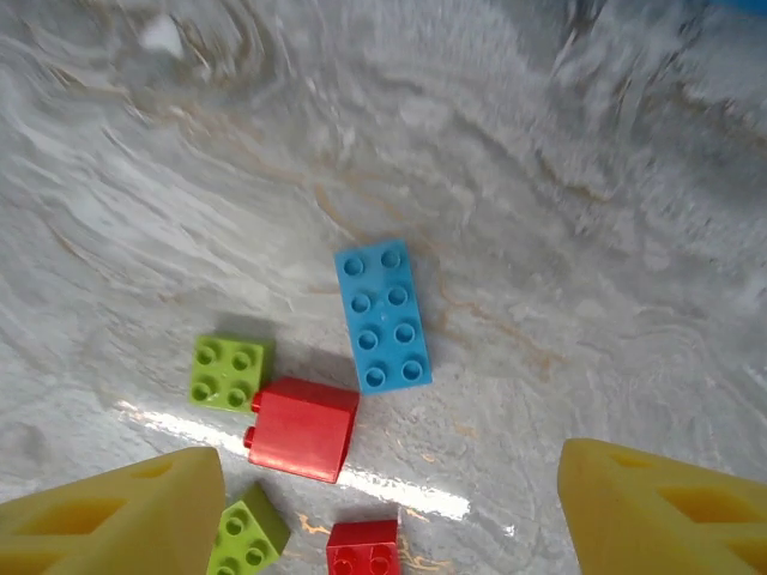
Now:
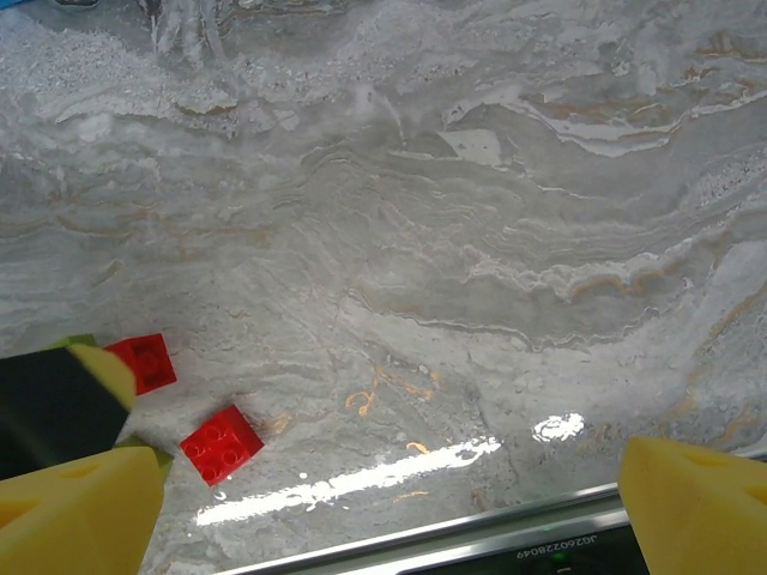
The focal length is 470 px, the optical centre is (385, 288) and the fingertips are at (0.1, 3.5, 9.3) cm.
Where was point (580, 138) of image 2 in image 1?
out of view
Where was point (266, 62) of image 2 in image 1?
[672, 177]
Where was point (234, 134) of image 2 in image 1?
[584, 231]
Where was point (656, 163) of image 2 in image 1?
out of view
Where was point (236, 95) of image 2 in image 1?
[615, 190]
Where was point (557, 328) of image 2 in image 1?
out of view
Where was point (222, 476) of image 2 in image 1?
out of view
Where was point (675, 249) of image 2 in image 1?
out of view
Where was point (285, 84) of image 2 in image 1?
[678, 215]
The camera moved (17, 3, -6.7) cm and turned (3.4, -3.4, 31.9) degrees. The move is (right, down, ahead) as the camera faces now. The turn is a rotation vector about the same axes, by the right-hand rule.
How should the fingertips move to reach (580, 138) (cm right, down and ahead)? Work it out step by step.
Match in image 1: out of view, so can't triangulate
Estimated depth ≈ 25.6 cm
Right of the camera ≈ 10.8 cm
Down from the camera ≈ -8.2 cm
Offset = (right, down, depth) − fingertips = (10.8, -8.2, 25.6) − (0.1, 3.5, 9.3) = (10.7, -11.7, 16.3) cm
Between the fingers? no
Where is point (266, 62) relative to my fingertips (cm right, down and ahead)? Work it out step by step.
Match in image 1: (672, 177)
Lens distortion: small
With the camera's turn undone = (672, 177) rotated by (-3.4, 3.4, -31.9) degrees = (606, 58)
Shift in x = 606 − 266 = 340 px
Pixels from centre = 606 − 385 = 221 px
Depth = (focal length × move right − pixels from centre × move ahead) / shift = (470 × 17 − 221 × (-6.7)) / 340 = (7990 − (-1480.7)) / 340 = 9470.7 / 340 = 27.9 cm
Right of the camera = (x − centre x) × depth / focal length = (266 − 385) × 27.9 / 470 = -7.1 cm
Down from the camera = (y − centre y) × depth / focal length = (62 − 288) × 27.9 / 470 = -13.4 cm
Offset = (right, down, depth) − fingertips = (-7.1, -13.4, 27.9) − (0.1, 3.5, 9.3) = (-7.2, -16.9, 18.6) cm
Between the fingers? no
